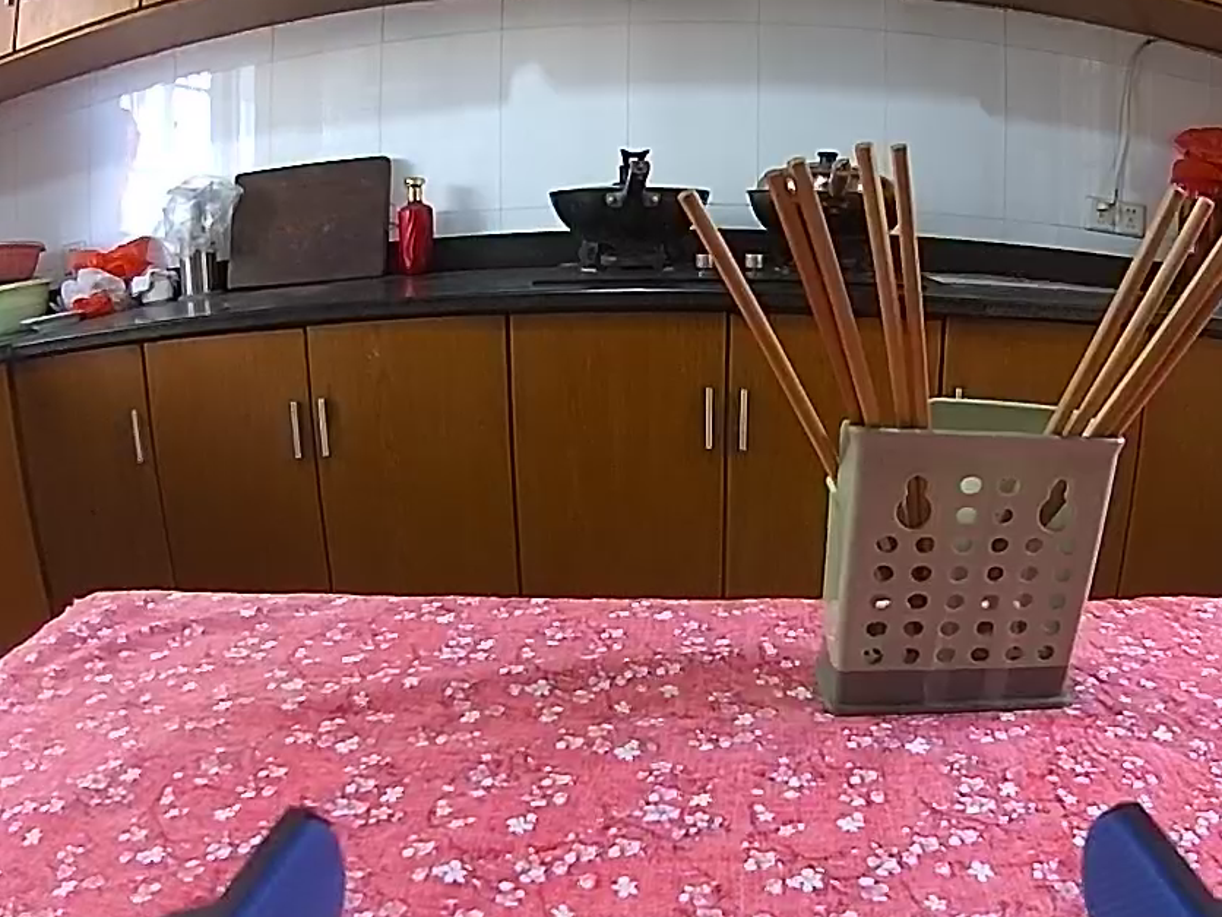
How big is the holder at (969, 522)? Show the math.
Real size: about 15.6 cm
Opposite edges: (956, 709), (982, 402)
Size in pixels = sqrt((982 - 956)^2 + (709 - 402)^2) = 308 px
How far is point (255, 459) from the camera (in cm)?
155.9
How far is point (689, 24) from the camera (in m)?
1.816
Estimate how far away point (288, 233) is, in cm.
187.8
